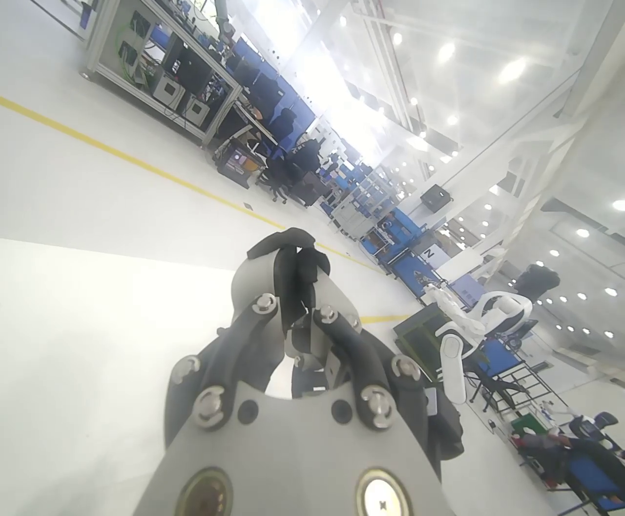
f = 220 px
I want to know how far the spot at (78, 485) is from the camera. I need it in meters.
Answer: 0.204 meters from the camera.
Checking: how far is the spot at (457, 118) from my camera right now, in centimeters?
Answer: Looks like 744.1 centimeters.
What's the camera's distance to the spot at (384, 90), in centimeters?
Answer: Somewhere near 814.0 centimeters.
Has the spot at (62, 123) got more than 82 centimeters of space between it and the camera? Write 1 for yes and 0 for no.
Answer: 1
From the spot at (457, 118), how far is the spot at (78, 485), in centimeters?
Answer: Roughly 1037.6 centimeters.
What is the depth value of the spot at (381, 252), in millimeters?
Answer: Roughly 7097 millimeters.
